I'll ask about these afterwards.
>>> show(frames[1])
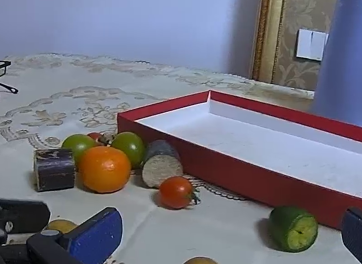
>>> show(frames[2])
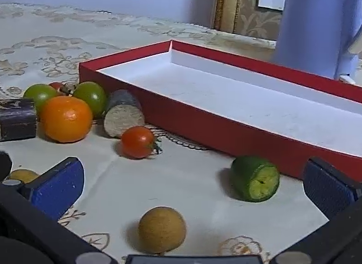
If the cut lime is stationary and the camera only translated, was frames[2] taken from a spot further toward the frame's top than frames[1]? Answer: no
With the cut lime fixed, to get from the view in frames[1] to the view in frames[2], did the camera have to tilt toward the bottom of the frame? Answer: yes
